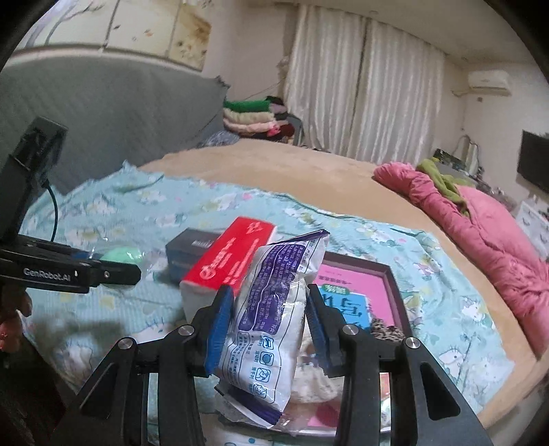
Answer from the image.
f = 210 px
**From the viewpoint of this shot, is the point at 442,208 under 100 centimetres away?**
yes

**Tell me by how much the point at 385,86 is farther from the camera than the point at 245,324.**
Around 191.2 centimetres, I think.

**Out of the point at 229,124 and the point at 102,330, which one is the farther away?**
The point at 229,124, I'd say.

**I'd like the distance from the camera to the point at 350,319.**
Estimated at 28.5 centimetres.

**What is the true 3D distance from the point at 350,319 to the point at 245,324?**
Approximately 24.5 centimetres.

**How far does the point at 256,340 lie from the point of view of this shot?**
8.9 centimetres, roughly.

